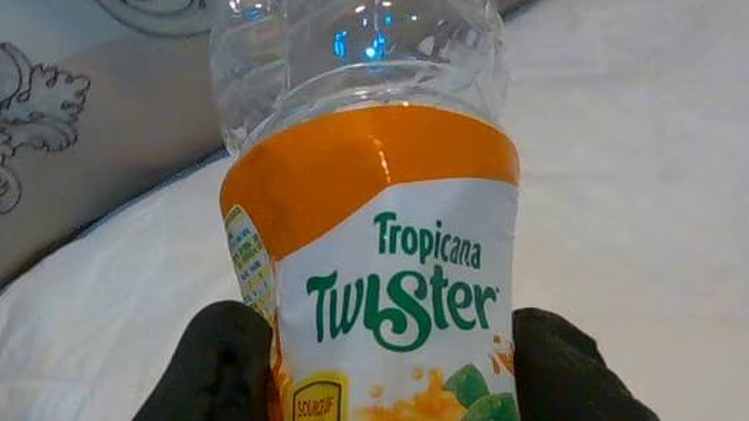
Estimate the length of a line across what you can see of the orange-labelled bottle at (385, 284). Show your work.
Physical size: about 4.2 cm
Endpoints: (242, 294), (511, 276)
Size in pixels = sqrt((511 - 242)^2 + (294 - 276)^2) = 270 px
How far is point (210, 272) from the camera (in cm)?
33.8
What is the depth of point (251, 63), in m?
0.107
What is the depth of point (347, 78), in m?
0.093
